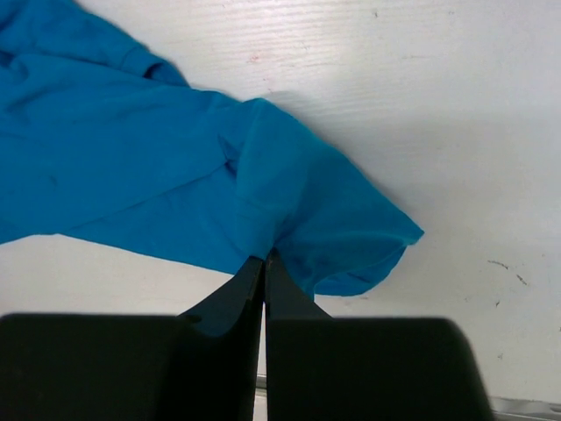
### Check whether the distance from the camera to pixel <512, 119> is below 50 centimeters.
yep

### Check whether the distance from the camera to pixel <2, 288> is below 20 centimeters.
nope

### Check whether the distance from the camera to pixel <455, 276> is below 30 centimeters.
yep

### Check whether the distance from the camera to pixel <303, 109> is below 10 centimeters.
nope

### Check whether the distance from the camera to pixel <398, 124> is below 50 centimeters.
yep

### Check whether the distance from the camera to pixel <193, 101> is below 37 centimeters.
yep

